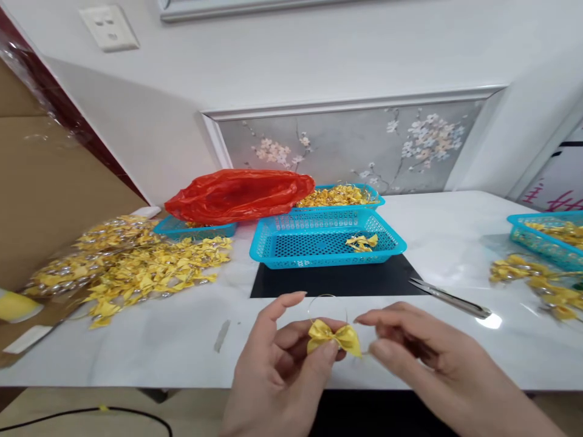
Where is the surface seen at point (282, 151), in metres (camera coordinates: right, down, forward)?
(-0.028, -0.274, 0.597)

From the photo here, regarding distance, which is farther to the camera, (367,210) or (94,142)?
(94,142)

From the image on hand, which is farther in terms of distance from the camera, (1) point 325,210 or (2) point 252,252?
(1) point 325,210

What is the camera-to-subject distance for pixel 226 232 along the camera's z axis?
1.638ft

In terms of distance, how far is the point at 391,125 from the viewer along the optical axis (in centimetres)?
54.1

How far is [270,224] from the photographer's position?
48.8cm

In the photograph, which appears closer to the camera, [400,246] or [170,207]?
[400,246]

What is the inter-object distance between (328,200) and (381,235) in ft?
0.68

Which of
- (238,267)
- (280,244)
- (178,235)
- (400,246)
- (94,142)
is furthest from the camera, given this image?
(94,142)

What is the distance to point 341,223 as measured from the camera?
1.642ft

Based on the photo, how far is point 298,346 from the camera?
17.3 centimetres

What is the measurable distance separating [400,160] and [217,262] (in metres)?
0.65

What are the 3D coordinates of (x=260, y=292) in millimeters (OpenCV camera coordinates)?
(-53, 171, 333)

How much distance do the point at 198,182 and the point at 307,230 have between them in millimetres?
317

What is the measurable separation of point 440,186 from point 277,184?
0.56 m

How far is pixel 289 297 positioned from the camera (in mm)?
175

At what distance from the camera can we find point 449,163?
0.61 m

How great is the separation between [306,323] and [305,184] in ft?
1.33

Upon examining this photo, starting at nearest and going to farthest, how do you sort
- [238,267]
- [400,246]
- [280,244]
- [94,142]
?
[400,246], [238,267], [280,244], [94,142]

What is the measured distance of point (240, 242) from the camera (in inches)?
19.02

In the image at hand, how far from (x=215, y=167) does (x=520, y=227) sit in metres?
0.78

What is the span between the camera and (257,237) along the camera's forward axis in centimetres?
39.9

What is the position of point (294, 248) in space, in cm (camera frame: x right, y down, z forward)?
(0.7, 9.2, 44.1)
